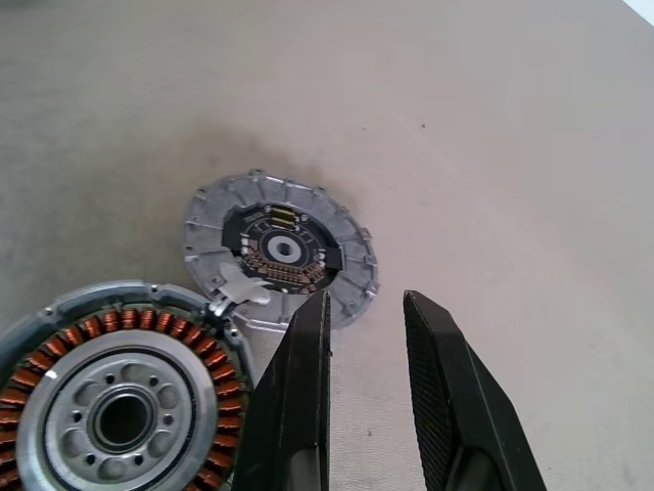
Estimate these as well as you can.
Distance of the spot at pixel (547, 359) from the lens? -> 21.3cm.
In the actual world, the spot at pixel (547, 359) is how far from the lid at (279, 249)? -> 15.7cm.
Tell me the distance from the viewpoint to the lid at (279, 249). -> 17.4cm.
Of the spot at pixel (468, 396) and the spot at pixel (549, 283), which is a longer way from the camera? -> The spot at pixel (549, 283).
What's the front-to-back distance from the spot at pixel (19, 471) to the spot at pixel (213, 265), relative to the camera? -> 4.2cm.
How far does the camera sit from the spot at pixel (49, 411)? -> 11.4cm.
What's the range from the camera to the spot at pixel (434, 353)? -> 7.5cm.
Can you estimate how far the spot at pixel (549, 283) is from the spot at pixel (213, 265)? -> 20.0cm.
